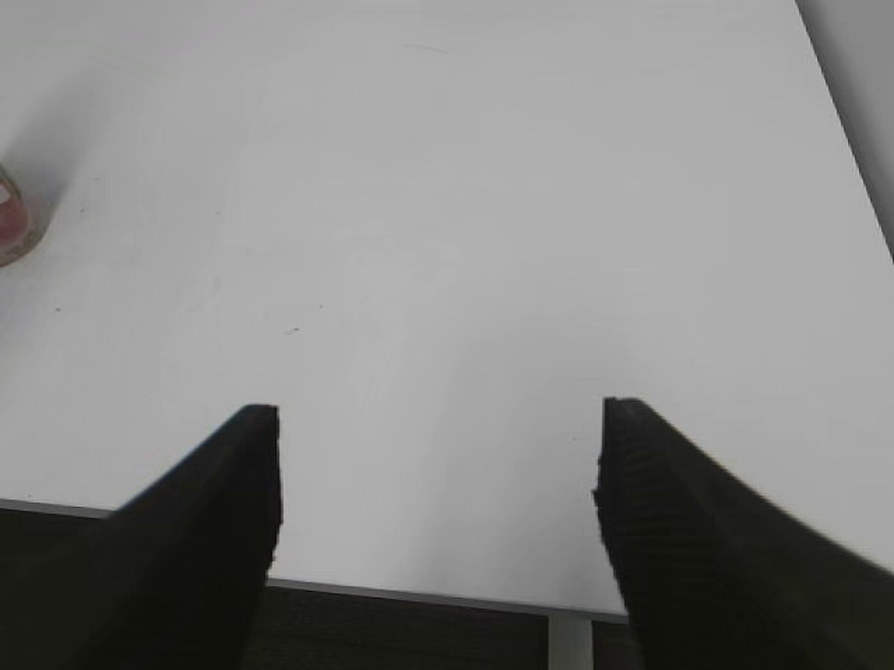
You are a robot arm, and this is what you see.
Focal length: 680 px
Can you tell me the distance from the gripper's fingers to the bottle?
37.9 centimeters
